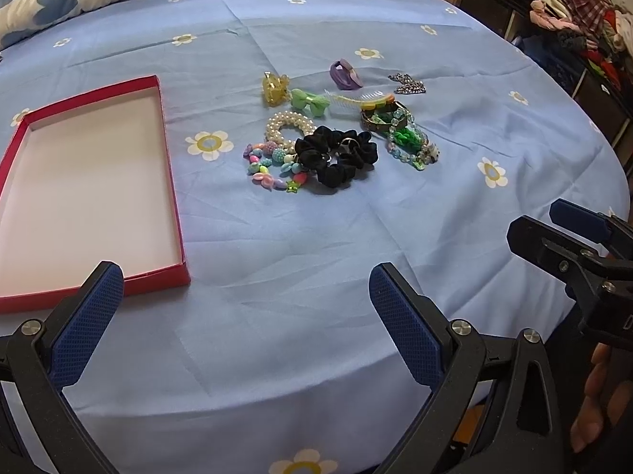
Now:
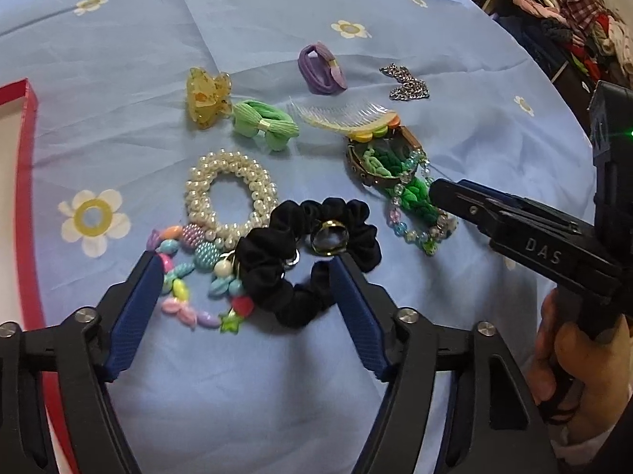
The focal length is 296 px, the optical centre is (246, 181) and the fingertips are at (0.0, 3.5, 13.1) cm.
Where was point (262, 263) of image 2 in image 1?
[309, 148]
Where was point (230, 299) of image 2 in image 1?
[293, 175]
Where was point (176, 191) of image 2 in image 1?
[260, 132]
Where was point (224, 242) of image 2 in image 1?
[288, 149]
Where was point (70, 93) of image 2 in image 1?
[184, 89]
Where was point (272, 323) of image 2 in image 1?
[317, 187]
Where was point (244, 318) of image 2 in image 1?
[301, 184]
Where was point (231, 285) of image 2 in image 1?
[293, 166]
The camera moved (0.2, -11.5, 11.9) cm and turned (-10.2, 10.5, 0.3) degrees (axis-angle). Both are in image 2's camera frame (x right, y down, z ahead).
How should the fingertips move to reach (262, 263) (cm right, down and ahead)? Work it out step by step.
Same point in image 1: (309, 148)
Lens distortion: small
Without the rotation = (309, 148) rotated by (10.2, -10.5, -0.3) degrees = (255, 94)
Shift in y = 94 − 263 = -169 px
Pixels from centre = 94 − 181 = -87 px
Depth = (focal length × move down − pixels from centre × move ahead) / shift = (296 × (-11.5) − (-87) × 11.9) / (-169) = (-3404 − (-1035.3)) / (-169) = -2368.7 / (-169) = 14.0 cm
Right of the camera = (x − centre x) × depth / focal length = (262 − 246) × 14.0 / 296 = 0.8 cm
Down from the camera = (y − centre y) × depth / focal length = (263 − 181) × 14.0 / 296 = 3.9 cm
From the fingertips = (right, down, depth) − fingertips = (0.8, 3.9, 14.0) − (0.0, 3.5, 13.1) = (0.8, 0.4, 0.9) cm
Is that point where the fingertips would close? maybe
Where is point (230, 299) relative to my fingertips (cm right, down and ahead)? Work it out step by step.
Same point in image 1: (293, 175)
Lens distortion: small
Without the rotation = (293, 175) rotated by (10.2, -10.5, -0.3) degrees = (238, 122)
Shift in y = 122 − 299 = -177 px
Pixels from centre = 122 − 181 = -59 px
Depth = (focal length × move down − pixels from centre × move ahead) / shift = (296 × (-11.5) − (-59) × 11.9) / (-177) = (-3404 − (-702.1)) / (-177) = -2701.9 / (-177) = 15.3 cm
Right of the camera ≈ -0.9 cm
Down from the camera ≈ 6.5 cm
From the fingertips = (right, down, depth) − fingertips = (-0.9, 6.5, 15.3) − (0.0, 3.5, 13.1) = (-0.9, 3.0, 2.2) cm
Is that point where the fingertips would close? no
